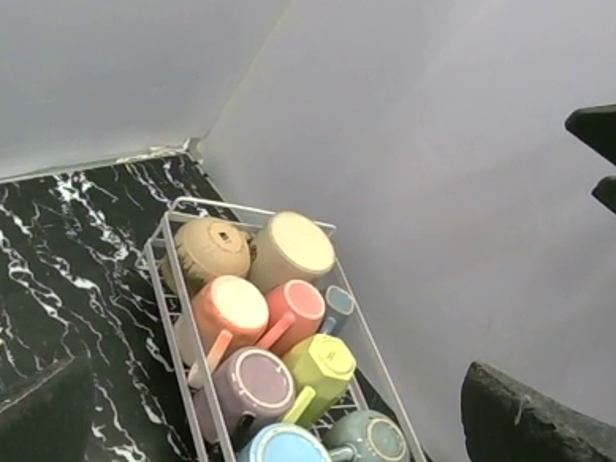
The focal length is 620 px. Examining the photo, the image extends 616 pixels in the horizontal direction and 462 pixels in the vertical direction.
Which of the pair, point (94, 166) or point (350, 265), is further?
point (350, 265)

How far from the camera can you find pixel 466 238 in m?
0.848

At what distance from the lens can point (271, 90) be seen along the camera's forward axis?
100.5 centimetres

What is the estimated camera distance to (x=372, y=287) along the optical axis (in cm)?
94.6

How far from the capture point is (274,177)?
102.5 centimetres

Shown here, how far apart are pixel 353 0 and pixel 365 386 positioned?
0.554 m

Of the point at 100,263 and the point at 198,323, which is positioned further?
the point at 100,263

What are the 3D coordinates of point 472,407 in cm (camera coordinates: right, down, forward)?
(3.6, 3.9, 13.5)

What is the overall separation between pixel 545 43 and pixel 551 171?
0.149 m

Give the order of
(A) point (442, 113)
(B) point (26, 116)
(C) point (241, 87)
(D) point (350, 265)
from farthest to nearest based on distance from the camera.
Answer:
(C) point (241, 87), (D) point (350, 265), (A) point (442, 113), (B) point (26, 116)

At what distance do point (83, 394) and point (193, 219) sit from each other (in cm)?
64.2

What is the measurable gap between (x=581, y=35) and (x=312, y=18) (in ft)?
1.241

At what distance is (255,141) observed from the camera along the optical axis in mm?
1038

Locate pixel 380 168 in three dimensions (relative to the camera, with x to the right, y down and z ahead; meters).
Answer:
(0.104, -0.088, 0.909)

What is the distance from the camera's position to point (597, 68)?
0.727 metres

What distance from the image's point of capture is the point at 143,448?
2.137ft

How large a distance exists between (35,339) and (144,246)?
0.745 ft

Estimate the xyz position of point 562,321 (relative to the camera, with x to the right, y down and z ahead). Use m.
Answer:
(0.322, 0.116, 0.789)

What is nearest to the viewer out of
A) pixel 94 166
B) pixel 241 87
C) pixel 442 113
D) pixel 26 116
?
pixel 26 116

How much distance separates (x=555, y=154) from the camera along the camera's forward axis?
76.7 cm

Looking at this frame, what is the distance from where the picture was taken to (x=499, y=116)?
2.628 feet

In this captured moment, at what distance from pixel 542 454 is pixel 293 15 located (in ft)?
3.064

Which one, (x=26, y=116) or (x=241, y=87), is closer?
(x=26, y=116)
